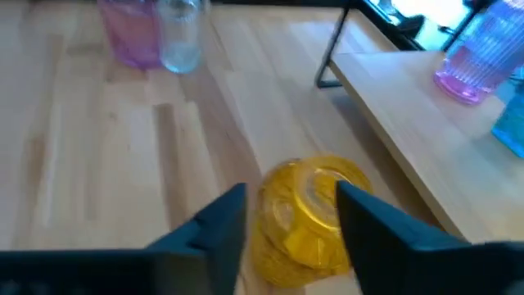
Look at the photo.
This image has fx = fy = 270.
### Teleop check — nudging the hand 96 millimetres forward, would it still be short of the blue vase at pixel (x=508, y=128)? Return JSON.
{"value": true}

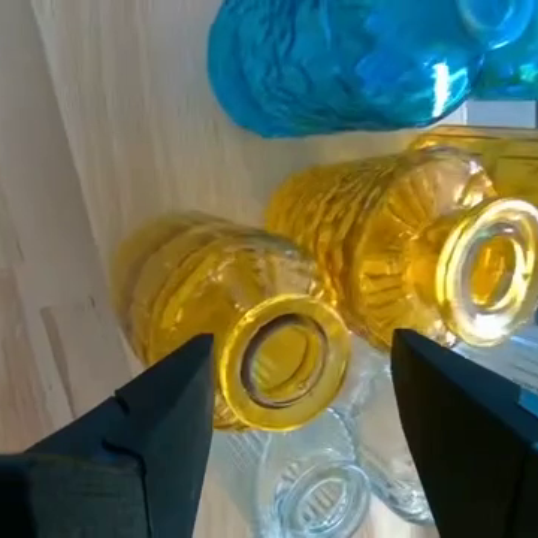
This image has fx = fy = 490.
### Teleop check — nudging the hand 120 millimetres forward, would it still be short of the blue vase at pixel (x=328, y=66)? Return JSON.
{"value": false}

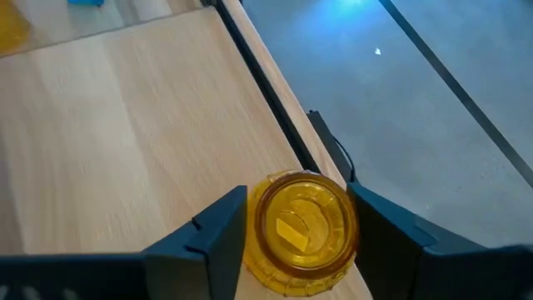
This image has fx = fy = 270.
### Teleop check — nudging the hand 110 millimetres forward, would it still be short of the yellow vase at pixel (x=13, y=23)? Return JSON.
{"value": true}

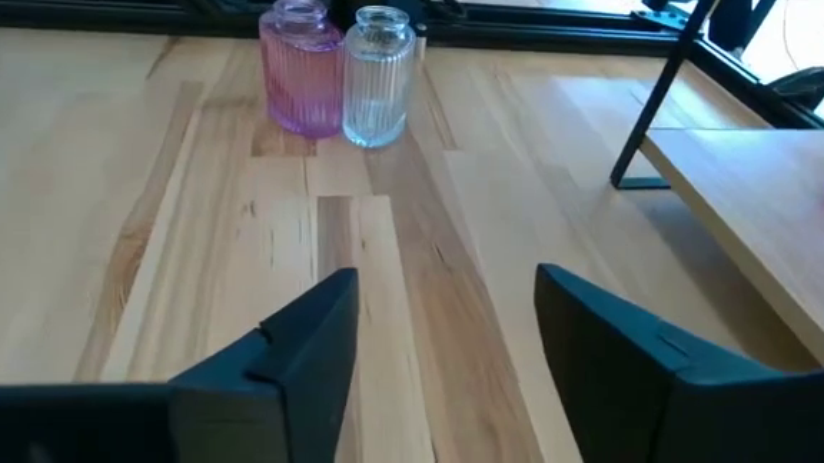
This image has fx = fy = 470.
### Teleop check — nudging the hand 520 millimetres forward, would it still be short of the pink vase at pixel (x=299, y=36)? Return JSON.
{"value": false}

